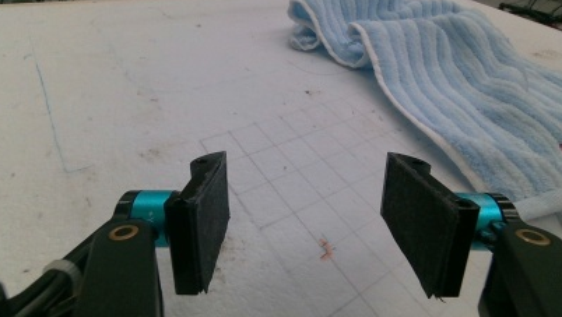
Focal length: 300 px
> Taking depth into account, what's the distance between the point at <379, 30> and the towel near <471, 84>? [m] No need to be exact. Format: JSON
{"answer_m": 0.10}
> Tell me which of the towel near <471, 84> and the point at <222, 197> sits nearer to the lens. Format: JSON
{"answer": "point at <222, 197>"}
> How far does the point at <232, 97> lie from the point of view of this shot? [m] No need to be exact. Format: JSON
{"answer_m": 0.22}
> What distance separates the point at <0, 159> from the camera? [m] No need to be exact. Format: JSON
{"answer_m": 0.16}
